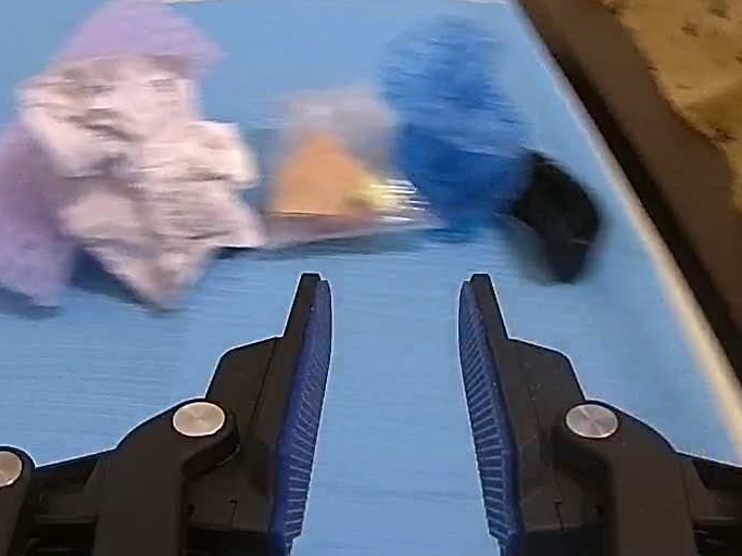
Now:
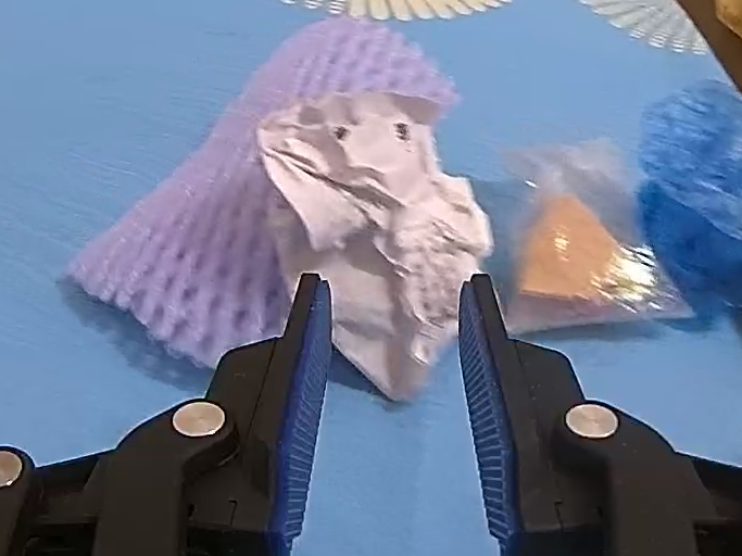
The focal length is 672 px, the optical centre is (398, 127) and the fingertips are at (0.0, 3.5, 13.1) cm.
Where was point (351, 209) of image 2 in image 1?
[96, 144]
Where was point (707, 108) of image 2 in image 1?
[448, 40]
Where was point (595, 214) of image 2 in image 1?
[348, 143]
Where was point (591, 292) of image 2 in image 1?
[340, 210]
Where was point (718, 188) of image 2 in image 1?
[452, 108]
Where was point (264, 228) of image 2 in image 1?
[47, 171]
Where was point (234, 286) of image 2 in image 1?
[27, 220]
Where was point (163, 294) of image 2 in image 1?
out of view
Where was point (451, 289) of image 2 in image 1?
[205, 212]
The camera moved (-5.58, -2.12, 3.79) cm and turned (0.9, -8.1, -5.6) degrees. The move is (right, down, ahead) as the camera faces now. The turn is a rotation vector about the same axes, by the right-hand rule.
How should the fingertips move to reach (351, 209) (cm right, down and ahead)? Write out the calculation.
In image 1: (96, 144)
Lens distortion: too large to triangulate
Estimated depth ≈ 18.0 cm
Right of the camera = (x − centre x) × depth / focal length = (351 − 398) × 18.0 / 672 = -1.3 cm
Down from the camera = (y − centre y) × depth / focal length = (209 − 127) × 18.0 / 672 = 2.2 cm
From the fingertips = (right, down, depth) − fingertips = (-1.3, 2.2, 18.0) − (0.0, 3.5, 13.1) = (-1.3, -1.3, 4.9) cm
If I closed now, would that point be between the fingertips? no
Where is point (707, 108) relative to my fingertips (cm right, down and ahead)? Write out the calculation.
In image 1: (448, 40)
Lens distortion: too large to triangulate
Estimated depth ≈ 24.8 cm
Right of the camera ≈ 12.4 cm
Down from the camera ≈ -0.8 cm
From the fingertips = (right, down, depth) − fingertips = (12.4, -0.8, 24.8) − (0.0, 3.5, 13.1) = (12.4, -4.3, 11.7) cm
If I closed now, would that point be between the fingertips? no
